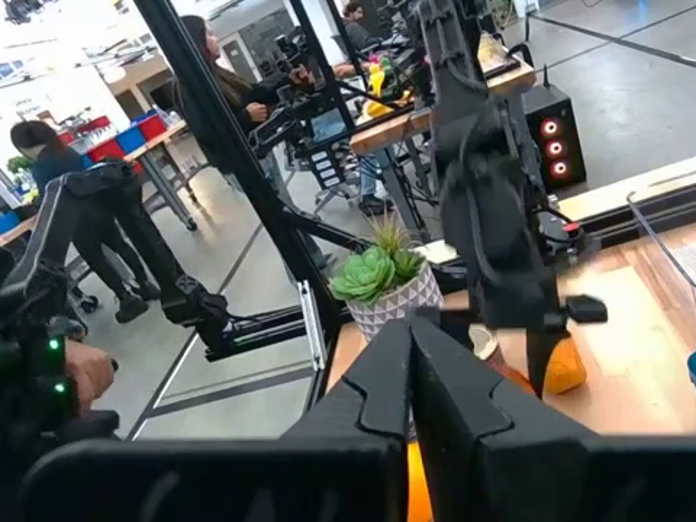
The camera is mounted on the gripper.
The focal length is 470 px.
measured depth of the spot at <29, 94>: 176.5in
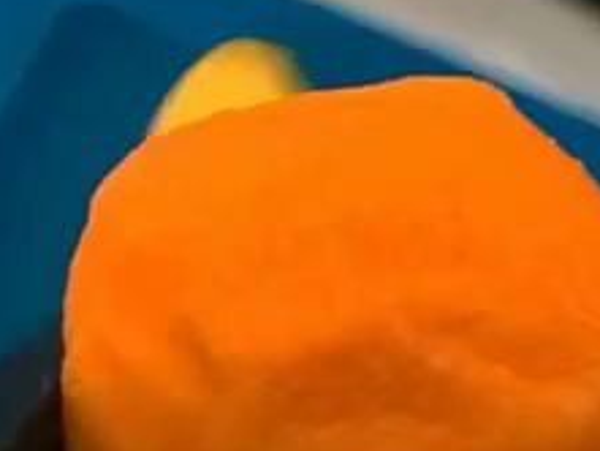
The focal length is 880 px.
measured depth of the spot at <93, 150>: 13.2in
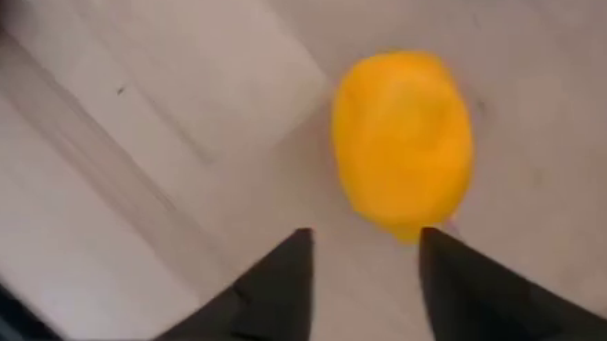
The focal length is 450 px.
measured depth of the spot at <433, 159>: 6.1in
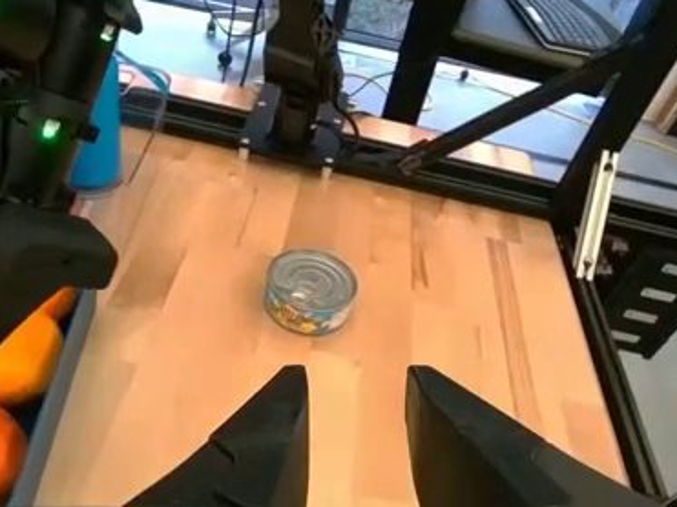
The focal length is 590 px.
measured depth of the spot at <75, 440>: 15.9in
